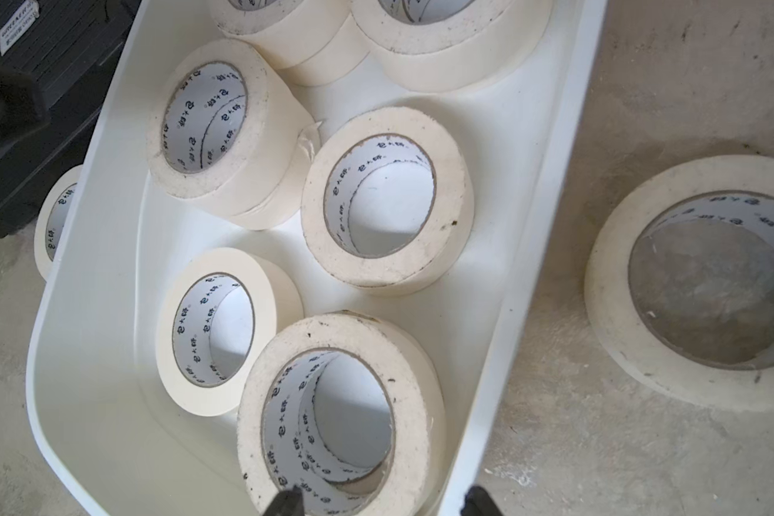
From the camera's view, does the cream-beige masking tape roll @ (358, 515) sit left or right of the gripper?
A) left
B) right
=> A)
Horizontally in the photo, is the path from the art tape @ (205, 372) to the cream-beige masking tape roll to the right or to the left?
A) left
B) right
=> B)
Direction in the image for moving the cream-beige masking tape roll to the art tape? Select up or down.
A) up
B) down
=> A)
